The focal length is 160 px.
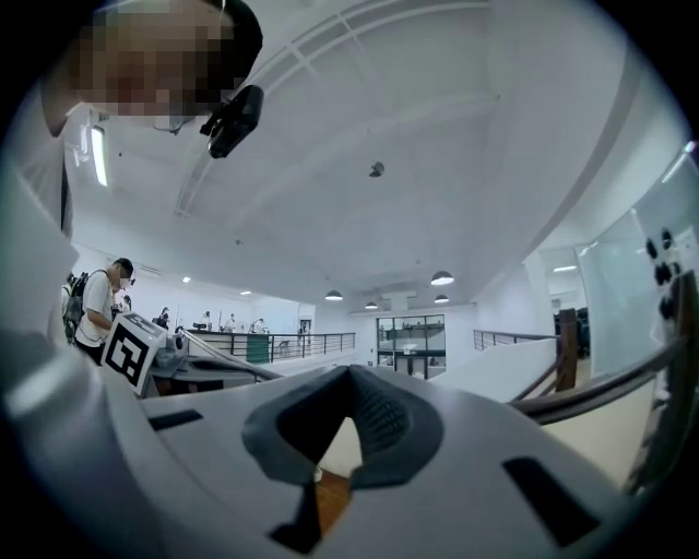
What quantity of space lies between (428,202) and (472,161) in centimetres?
102.6

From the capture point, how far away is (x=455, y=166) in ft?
6.441

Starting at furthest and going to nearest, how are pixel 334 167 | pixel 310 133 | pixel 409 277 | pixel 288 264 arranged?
1. pixel 409 277
2. pixel 288 264
3. pixel 334 167
4. pixel 310 133

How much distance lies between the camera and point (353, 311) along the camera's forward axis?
7394mm

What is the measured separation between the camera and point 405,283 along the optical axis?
5617 mm

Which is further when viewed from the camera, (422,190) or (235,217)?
(235,217)

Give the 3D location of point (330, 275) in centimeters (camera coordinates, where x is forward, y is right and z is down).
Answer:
(538.2, -67.5, -25.5)

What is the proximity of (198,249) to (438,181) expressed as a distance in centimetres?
514.1

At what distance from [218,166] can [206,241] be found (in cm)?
192.3

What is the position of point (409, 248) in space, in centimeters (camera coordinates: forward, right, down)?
(393.7, 145.0, -87.6)

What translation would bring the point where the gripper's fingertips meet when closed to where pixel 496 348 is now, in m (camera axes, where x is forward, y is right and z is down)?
(1.267, 1.583, 0.656)

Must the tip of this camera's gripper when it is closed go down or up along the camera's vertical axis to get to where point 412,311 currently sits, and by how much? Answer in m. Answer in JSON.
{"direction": "down", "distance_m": 1.150}

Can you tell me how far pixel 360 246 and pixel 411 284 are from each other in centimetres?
274.4

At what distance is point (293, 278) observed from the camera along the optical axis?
493.8cm

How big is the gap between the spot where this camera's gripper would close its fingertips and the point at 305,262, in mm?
4892

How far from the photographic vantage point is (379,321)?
288.06 inches

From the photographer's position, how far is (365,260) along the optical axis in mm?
4526

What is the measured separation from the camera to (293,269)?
469.5 cm

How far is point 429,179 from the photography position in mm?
2257

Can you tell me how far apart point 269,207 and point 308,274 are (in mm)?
2535

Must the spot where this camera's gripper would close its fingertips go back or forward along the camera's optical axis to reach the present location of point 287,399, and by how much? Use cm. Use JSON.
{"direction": "back", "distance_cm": 4.7}

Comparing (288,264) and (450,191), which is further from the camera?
(288,264)

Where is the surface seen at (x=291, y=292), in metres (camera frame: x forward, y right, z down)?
(5.239, -1.968, 0.284)

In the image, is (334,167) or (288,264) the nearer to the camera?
(334,167)

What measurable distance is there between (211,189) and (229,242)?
56.04 inches

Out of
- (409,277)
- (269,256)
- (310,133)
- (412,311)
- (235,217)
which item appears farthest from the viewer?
(412,311)

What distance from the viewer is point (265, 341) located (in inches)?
177.66
